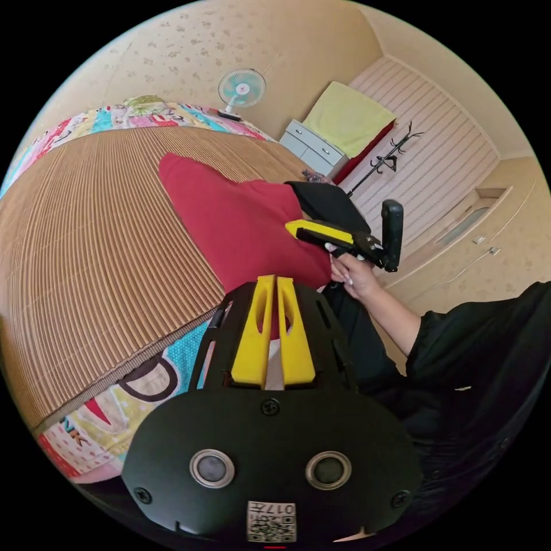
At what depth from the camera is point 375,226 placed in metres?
2.57

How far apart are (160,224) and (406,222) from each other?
130.54 inches

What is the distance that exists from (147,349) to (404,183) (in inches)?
132.05

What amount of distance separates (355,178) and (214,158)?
2679 mm

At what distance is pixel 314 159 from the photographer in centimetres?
200.1

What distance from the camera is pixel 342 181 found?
7.835ft

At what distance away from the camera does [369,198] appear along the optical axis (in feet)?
7.73

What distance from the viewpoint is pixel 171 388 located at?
0.18 m

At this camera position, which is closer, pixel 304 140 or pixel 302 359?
pixel 302 359

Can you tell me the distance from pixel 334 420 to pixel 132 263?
1.026ft

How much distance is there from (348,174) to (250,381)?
3155 millimetres

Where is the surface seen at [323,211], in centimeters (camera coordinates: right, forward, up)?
(19.3, 63.7, 30.0)

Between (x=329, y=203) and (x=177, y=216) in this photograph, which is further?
(x=329, y=203)

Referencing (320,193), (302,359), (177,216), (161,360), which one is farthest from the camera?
(320,193)

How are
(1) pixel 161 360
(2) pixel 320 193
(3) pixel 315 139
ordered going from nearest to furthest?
(1) pixel 161 360 → (2) pixel 320 193 → (3) pixel 315 139

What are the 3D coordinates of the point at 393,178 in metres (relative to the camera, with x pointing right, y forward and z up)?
(1.922, 1.949, 1.713)

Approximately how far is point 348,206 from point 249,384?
37.52 inches

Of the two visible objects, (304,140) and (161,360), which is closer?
(161,360)

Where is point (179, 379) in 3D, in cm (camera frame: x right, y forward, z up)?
(-14.7, 18.9, -14.5)

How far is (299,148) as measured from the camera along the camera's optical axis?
1999mm

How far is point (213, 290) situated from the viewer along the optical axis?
26.0 cm

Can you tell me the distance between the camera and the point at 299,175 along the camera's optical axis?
873 mm

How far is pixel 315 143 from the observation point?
6.123 ft
